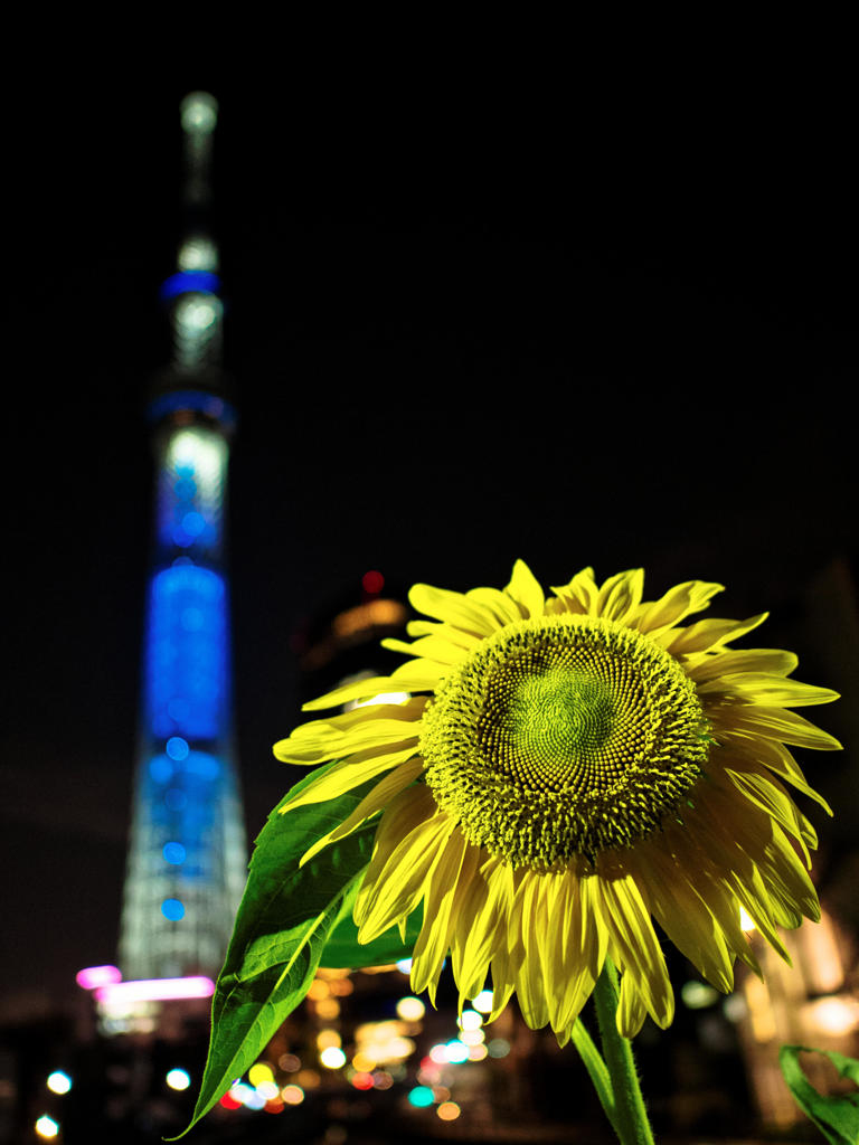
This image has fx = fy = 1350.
Estimate the camera's range to the yellow petal seen at <439, 912>. Measure in centimetres. Leave out the unit. Answer: 45.5
What is the distance between the sunflower seen at <573, 791> and the yellow petal seen at <439, 912>, measured point to point? Measure in centimetres. Leave out the unit. Answer: 6.3
How far is the sunflower from where the picture was taken? Measure in centimetres. Leave out the unit. Answer: 44.2
what depth is the sunflower center disc at
Measure in centimetres. Leave out the unit. Answer: 45.1
Depth to the point at <543, 727>, please. Measure in centimetres. Leave out the unit. Answer: 45.4
